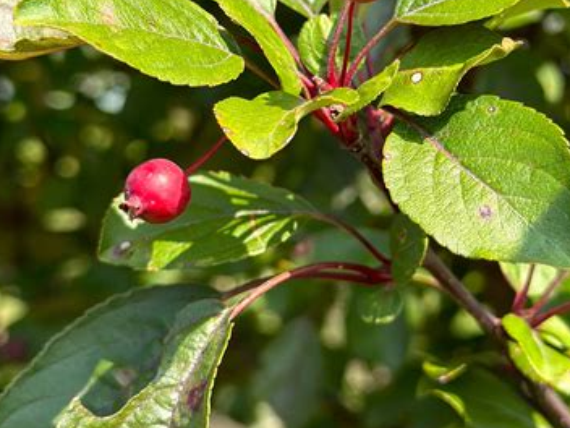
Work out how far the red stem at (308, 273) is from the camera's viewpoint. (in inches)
11.4
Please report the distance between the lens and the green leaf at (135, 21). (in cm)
26.2
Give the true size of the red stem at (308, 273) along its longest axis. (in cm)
3.1
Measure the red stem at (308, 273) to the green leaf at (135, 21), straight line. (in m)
0.058
